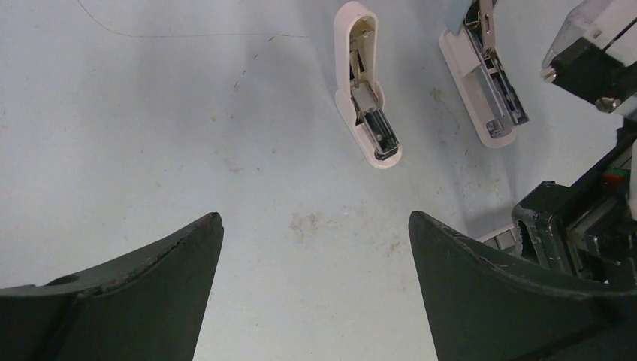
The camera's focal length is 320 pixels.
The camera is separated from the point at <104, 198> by 209 millimeters.
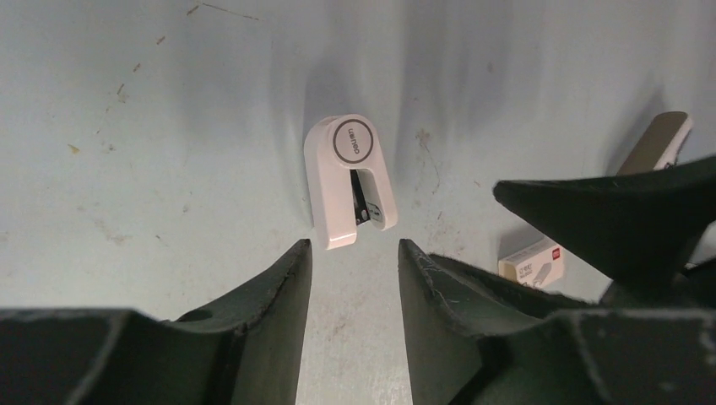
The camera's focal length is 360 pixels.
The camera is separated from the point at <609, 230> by 175 millimeters.
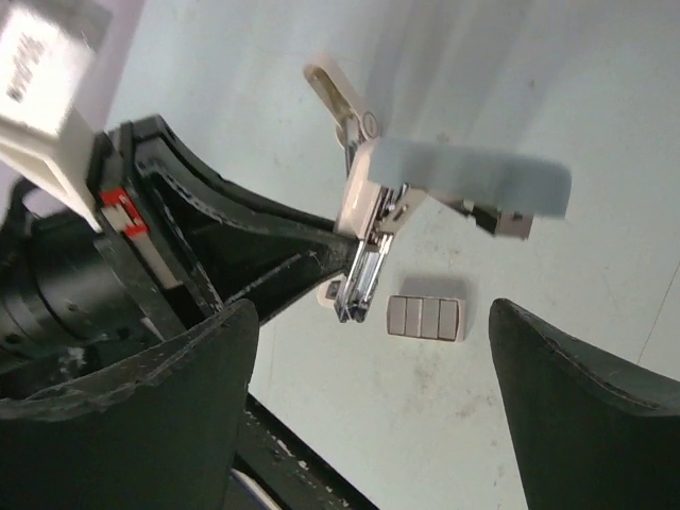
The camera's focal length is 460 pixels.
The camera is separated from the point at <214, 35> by 519 millimeters.
